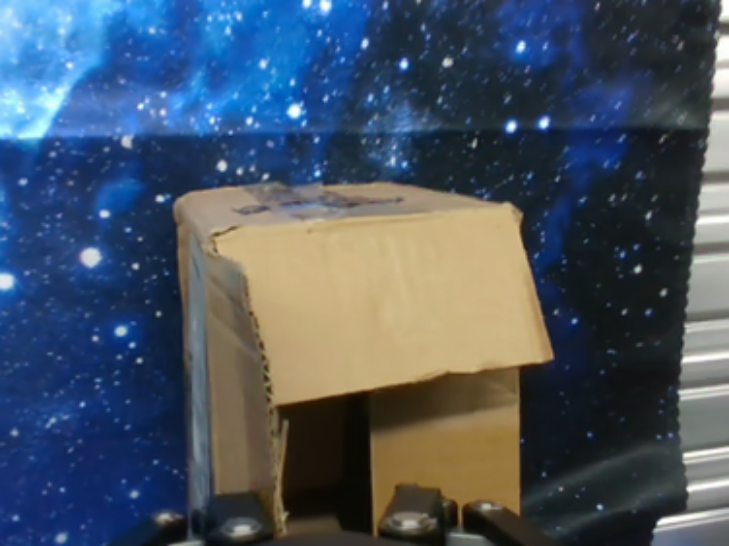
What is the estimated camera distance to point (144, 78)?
1.305 feet

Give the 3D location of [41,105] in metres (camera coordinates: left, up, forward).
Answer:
(0.141, 0.073, 0.388)

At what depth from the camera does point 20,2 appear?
37.9cm

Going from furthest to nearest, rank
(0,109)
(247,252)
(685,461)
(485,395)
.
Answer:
1. (685,461)
2. (0,109)
3. (485,395)
4. (247,252)

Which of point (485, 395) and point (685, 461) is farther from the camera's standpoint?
point (685, 461)

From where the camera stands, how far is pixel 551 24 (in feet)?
1.45

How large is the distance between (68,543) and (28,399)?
0.242 ft

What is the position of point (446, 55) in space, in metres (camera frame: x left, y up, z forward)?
(-0.039, 0.105, 0.431)

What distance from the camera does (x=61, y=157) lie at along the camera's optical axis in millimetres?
394

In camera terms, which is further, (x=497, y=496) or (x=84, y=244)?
(x=84, y=244)

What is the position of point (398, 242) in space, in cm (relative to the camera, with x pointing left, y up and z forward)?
(-1.1, 1.0, 29.2)

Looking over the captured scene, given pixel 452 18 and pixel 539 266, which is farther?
pixel 539 266

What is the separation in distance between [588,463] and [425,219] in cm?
25.4

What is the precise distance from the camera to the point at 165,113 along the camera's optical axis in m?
0.40

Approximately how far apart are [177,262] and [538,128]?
0.621 feet

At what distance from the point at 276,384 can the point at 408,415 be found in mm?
65

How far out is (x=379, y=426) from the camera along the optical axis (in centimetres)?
31.6

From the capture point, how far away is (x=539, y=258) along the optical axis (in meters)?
0.47

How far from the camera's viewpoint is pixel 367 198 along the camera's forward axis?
358 mm

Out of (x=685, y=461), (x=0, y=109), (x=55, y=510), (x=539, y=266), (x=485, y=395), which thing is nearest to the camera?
(x=485, y=395)

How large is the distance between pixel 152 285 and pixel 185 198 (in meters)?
0.05

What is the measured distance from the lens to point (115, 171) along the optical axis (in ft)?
1.32

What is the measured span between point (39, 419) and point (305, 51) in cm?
21.0
